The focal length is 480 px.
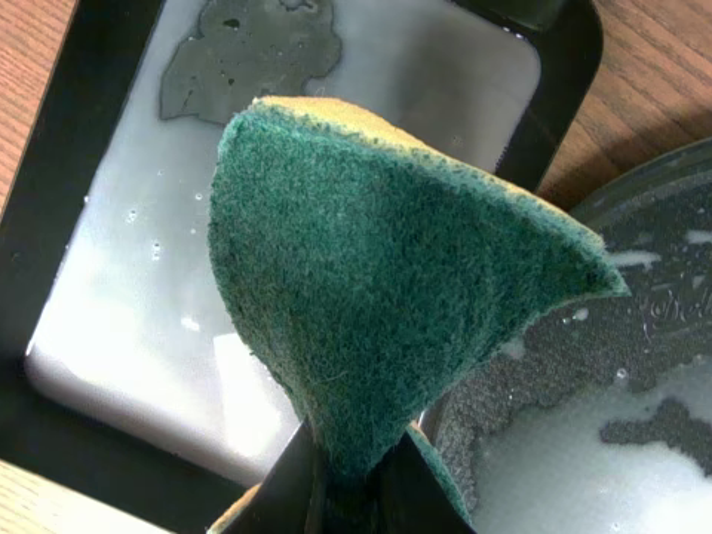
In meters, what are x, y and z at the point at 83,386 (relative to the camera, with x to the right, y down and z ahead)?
(-0.135, 0.059, 0.236)

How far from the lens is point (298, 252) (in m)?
0.073

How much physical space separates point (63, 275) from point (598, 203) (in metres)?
0.253

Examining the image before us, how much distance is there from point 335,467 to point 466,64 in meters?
0.194

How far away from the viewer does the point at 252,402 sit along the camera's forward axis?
0.238m

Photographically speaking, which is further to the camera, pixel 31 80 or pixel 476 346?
pixel 31 80

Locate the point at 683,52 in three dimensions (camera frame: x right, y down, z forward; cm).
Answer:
(14.8, -9.7, 21.8)

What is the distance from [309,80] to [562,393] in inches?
7.59

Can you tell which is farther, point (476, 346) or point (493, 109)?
point (493, 109)

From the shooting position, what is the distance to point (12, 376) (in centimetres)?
22.6

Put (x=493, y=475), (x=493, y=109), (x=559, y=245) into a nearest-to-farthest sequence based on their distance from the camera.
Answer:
(x=559, y=245), (x=493, y=109), (x=493, y=475)

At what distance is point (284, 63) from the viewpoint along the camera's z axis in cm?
21.6

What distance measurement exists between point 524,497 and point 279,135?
0.793ft

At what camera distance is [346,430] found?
7.4cm

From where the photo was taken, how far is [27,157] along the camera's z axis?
0.181m

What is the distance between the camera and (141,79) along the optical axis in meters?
0.216

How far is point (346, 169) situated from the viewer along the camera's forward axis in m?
0.070

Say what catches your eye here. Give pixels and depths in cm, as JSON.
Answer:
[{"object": "green sponge", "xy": [377, 267], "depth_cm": 7.0}]
